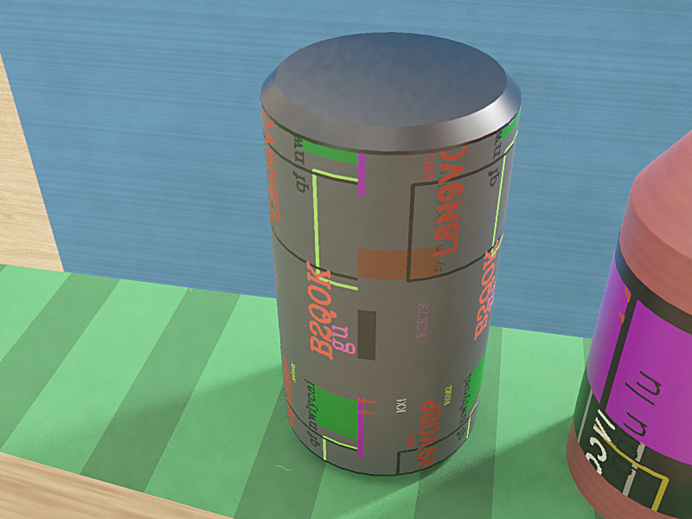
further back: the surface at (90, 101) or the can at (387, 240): The surface at (90, 101)
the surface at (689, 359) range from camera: 18.1 cm
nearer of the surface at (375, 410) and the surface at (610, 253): The surface at (375, 410)
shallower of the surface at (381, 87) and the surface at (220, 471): The surface at (381, 87)
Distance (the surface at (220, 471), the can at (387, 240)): 10.7 cm
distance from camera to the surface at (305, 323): 21.0 cm
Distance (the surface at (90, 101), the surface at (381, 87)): 45.2 cm
